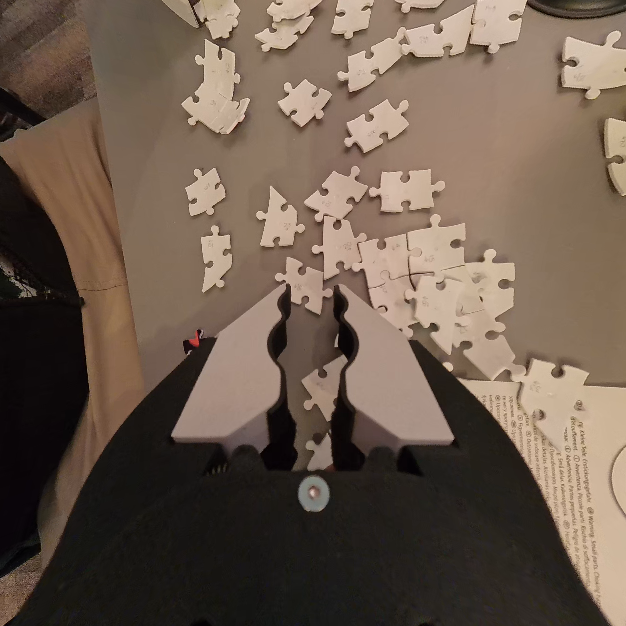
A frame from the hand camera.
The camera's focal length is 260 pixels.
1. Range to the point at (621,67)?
13.4 centimetres
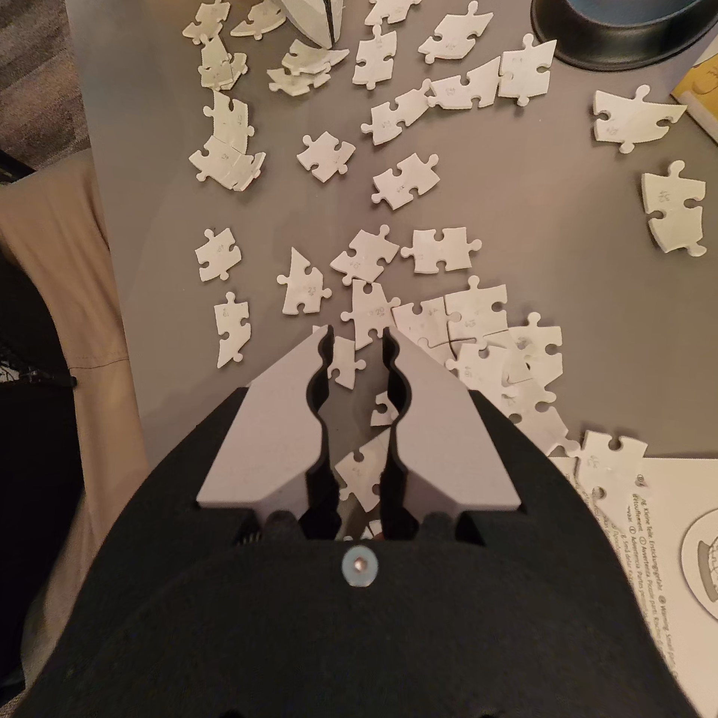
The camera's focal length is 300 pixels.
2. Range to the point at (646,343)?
14.1 centimetres
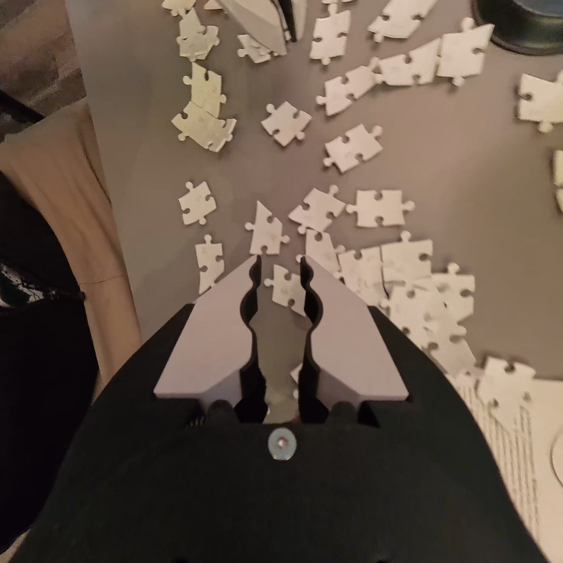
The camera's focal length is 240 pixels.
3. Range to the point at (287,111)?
18.0 centimetres
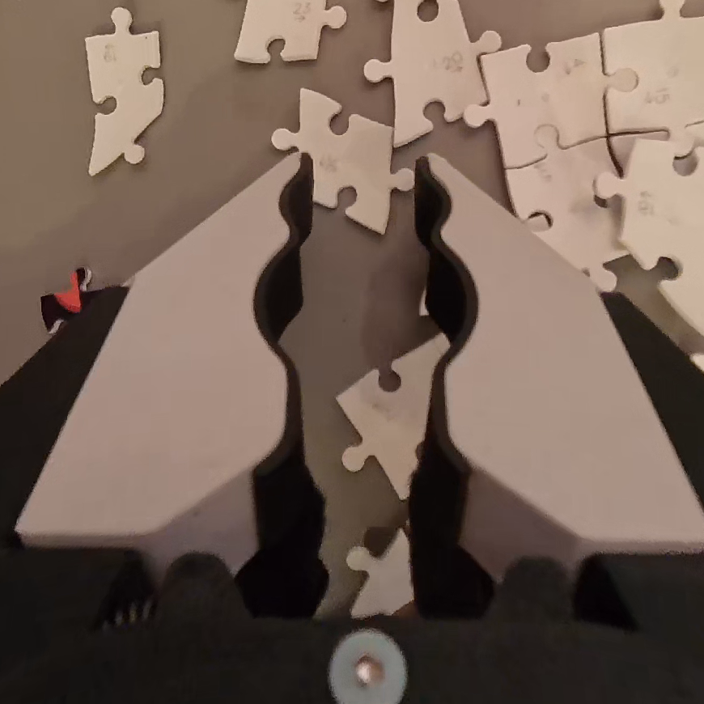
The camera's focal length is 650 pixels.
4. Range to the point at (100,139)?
17.9 centimetres
